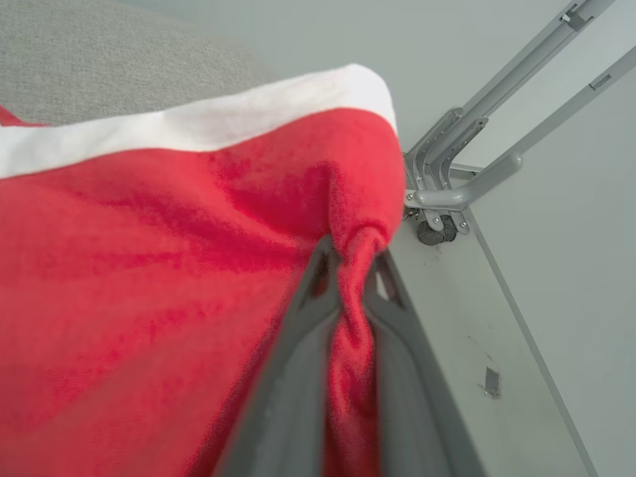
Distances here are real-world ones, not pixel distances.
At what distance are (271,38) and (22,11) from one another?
43.8 centimetres

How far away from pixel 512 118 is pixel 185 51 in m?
0.774

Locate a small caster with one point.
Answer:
(432,234)

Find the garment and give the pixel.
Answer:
(99, 262)

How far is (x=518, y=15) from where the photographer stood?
2.272ft

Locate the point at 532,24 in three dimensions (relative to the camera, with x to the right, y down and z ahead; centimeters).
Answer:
(40.3, -40.4, 71.8)

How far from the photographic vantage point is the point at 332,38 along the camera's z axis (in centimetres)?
66.1

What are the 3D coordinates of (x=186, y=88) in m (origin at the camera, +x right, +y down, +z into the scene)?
(-0.089, -0.103, 0.284)

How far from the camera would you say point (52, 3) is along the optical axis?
0.881 ft

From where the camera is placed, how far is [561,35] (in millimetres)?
709

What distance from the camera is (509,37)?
0.733 meters

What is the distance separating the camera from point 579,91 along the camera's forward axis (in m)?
0.734

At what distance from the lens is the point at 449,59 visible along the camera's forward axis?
754 mm

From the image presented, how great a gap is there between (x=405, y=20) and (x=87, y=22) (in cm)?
53.7

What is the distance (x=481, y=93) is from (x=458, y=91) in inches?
2.25

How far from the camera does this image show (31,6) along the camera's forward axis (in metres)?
0.257
